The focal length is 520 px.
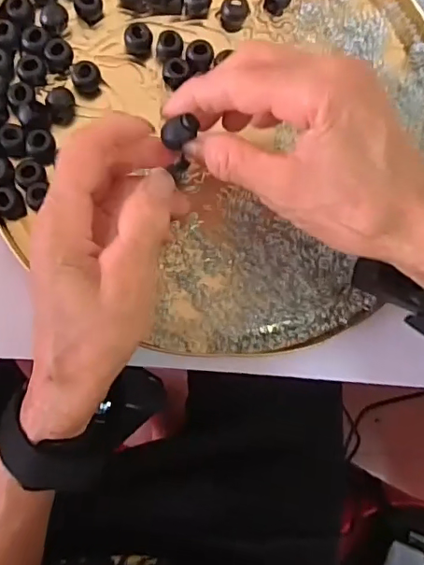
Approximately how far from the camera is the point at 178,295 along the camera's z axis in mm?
308

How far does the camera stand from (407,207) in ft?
0.720

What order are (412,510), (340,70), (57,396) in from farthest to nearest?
(412,510), (57,396), (340,70)

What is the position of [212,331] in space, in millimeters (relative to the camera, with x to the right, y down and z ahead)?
(0, 28, 308)

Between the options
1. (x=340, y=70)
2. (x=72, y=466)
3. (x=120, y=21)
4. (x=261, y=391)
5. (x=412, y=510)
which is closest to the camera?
(x=340, y=70)

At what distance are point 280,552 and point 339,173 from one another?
1.161ft

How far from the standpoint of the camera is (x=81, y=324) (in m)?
0.229

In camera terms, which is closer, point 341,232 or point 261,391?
point 341,232

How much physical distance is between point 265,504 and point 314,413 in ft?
0.288

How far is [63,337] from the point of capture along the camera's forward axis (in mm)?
232

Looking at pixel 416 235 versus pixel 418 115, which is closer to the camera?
pixel 416 235

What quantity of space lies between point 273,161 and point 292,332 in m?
0.119

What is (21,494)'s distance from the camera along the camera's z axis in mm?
272

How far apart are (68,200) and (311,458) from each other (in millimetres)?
339

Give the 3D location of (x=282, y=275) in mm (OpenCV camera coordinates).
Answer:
(41, -5, 313)

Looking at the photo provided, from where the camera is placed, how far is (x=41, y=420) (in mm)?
247

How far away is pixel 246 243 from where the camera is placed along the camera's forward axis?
313 mm

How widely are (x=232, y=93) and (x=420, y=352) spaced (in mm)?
194

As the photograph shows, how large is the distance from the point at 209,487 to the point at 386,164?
0.336 meters

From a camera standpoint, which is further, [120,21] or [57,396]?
[120,21]

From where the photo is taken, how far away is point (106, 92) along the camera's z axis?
12.61 inches

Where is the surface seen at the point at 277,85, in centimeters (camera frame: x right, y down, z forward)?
(2.8, -8.4, 22.0)

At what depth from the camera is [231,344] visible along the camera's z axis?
1.009 ft
